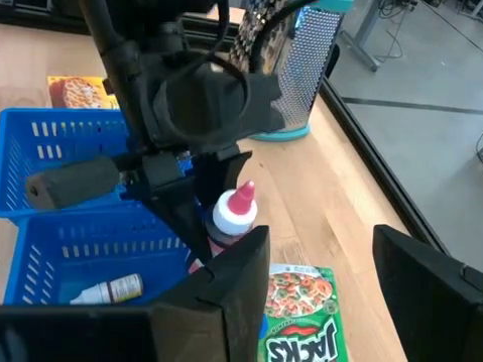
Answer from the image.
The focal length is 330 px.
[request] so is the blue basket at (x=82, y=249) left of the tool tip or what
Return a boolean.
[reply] True
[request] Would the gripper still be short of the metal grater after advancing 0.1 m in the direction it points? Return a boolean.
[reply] True
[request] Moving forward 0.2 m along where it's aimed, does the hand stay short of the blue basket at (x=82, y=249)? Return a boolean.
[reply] False
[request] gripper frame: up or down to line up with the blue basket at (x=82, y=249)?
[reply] Shift down.
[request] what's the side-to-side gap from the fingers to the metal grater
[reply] About 0.002 m to the left.
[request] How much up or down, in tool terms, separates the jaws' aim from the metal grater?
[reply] 0.068 m up relative to the gripper axis.
